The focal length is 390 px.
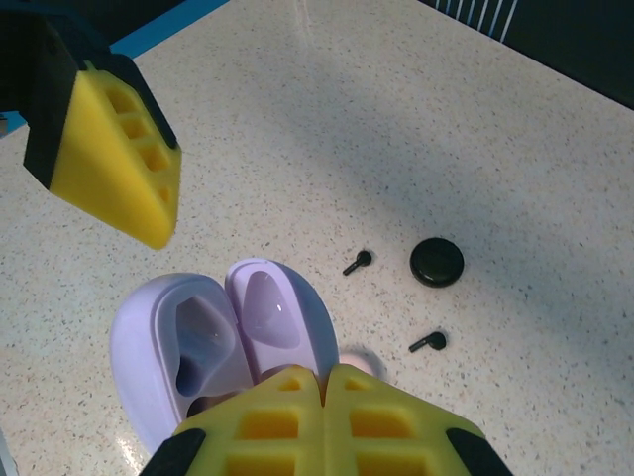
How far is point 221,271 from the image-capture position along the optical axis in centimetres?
40.0

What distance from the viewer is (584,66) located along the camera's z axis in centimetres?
44.6

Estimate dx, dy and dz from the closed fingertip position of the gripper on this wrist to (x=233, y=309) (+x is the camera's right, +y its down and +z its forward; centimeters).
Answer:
(-2.1, -1.9, -0.2)

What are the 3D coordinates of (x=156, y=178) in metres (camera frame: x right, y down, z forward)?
(-0.059, -0.023, 0.139)

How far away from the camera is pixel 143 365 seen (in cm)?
7.7

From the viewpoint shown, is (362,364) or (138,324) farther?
(362,364)

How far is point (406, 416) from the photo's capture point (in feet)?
0.226

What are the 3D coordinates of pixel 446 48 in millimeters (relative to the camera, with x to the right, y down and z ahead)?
(170, -258, 512)

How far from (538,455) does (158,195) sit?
0.331 metres

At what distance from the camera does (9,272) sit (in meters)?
0.429

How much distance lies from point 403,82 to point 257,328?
47.5 cm

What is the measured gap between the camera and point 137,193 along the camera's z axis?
0.451 feet

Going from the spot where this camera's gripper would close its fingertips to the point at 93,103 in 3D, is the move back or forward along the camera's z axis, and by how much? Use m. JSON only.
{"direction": "forward", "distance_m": 0.038}

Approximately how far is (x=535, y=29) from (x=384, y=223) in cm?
31.1

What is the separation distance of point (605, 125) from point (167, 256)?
50.3 centimetres

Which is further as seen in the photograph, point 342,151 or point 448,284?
point 342,151

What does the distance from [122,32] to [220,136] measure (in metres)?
0.313

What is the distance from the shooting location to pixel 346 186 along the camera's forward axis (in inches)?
16.89

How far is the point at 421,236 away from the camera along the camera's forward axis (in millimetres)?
392

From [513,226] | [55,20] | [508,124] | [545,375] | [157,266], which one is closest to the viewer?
[55,20]

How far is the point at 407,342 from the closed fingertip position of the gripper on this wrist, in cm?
27.1

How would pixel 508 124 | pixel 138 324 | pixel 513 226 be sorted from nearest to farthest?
pixel 138 324, pixel 513 226, pixel 508 124

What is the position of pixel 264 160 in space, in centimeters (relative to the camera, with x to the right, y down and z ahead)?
(-6.3, -9.7, 46.0)

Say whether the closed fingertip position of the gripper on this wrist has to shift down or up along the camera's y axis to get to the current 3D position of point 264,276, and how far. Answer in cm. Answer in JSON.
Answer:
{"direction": "up", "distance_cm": 2.7}

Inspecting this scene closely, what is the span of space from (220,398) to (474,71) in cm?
52.2

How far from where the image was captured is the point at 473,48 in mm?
507
